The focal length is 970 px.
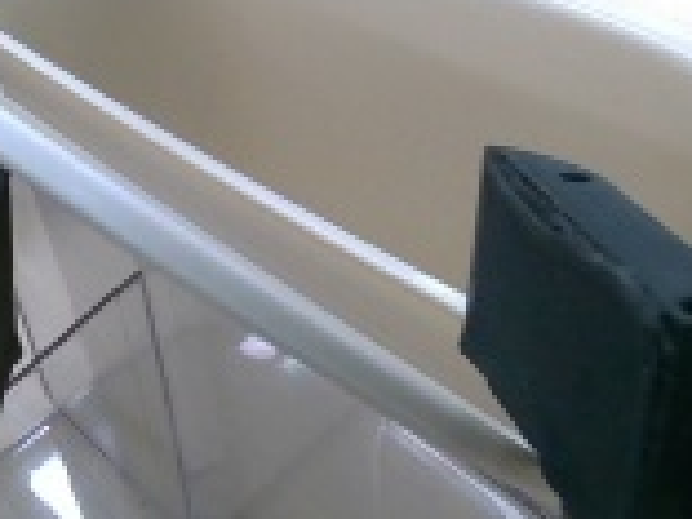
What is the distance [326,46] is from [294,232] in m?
0.092

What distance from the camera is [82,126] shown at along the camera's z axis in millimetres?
183

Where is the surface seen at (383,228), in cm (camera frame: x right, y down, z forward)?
(0.8, -0.8, 24.7)

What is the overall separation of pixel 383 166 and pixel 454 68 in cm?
3.5

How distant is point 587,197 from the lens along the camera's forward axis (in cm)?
9.6

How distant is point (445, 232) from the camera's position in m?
0.236

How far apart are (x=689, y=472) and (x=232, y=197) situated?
91 mm

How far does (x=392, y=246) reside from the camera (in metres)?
0.248

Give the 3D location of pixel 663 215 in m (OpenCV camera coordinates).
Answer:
(0.056, -0.009, 0.189)

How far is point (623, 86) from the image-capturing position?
0.608ft

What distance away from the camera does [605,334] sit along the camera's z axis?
85 mm

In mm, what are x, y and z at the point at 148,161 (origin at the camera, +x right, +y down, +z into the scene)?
(-36, -18, 171)

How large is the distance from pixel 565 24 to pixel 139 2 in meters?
0.104

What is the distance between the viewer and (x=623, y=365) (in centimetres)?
8.2

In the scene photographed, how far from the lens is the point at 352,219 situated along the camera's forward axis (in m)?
0.252

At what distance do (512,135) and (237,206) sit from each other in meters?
0.075

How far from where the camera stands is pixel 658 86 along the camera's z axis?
0.179 metres
